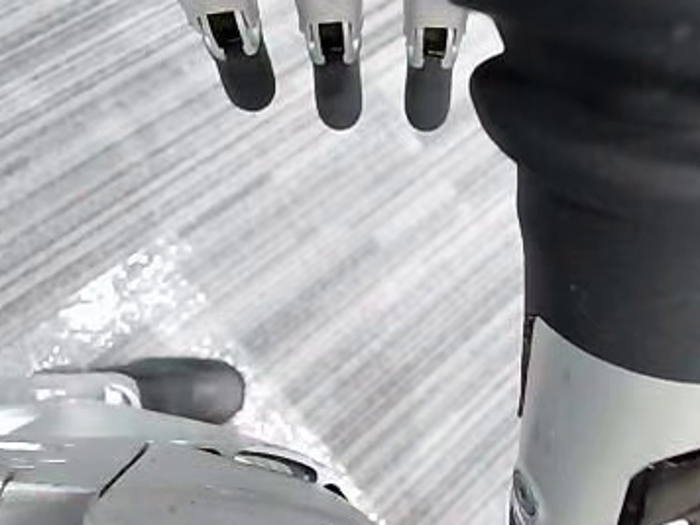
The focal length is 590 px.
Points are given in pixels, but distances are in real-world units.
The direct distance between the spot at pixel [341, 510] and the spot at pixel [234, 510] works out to 3.0 centimetres.
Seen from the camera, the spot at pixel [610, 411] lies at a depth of 7.7 centimetres.
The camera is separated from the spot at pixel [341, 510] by 16.8 centimetres.
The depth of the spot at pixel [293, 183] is 59.5 centimetres.
